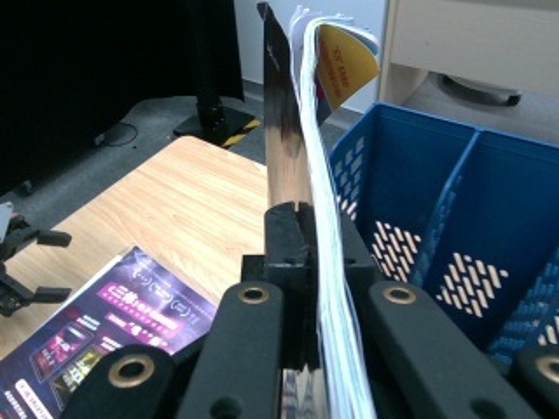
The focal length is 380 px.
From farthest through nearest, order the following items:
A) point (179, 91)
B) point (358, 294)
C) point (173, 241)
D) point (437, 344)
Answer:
1. point (179, 91)
2. point (173, 241)
3. point (358, 294)
4. point (437, 344)

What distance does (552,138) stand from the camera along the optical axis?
163.1 centimetres

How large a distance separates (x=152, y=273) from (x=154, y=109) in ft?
5.759

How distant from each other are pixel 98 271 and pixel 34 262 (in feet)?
0.444

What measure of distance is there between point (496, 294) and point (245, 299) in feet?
1.265

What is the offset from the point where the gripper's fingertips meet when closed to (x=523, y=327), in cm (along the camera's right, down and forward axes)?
(17.9, 8.3, 17.8)

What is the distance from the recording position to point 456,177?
260 millimetres

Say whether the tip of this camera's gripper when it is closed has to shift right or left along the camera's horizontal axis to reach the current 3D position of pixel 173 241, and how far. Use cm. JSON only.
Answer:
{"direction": "left", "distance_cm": 17.3}

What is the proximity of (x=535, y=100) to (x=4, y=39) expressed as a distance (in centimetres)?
225.7

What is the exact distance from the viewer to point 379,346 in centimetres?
6.4

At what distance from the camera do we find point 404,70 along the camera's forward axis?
1731 mm

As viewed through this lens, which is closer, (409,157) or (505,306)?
(409,157)

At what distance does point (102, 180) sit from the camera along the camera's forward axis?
1.673m

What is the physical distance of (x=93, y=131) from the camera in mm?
1760

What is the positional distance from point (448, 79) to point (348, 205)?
78.50 inches

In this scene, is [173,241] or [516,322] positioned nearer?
[516,322]

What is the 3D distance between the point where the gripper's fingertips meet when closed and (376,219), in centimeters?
31.2

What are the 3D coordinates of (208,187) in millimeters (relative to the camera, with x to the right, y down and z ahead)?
(-127, -39, 677)

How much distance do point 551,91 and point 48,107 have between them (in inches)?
74.04

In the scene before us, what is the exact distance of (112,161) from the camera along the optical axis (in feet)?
5.809

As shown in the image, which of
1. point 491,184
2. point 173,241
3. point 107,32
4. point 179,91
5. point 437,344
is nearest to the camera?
point 437,344

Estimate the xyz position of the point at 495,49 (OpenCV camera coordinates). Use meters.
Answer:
(0.737, -0.547, 1.307)

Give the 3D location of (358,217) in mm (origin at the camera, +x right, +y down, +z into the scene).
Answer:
(85, 8, 409)

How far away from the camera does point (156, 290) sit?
1.618ft

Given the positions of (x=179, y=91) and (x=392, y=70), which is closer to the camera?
(x=392, y=70)

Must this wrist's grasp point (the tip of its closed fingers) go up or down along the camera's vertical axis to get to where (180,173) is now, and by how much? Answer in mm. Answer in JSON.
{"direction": "up", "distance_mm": 74}

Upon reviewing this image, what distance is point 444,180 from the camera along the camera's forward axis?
0.328 metres
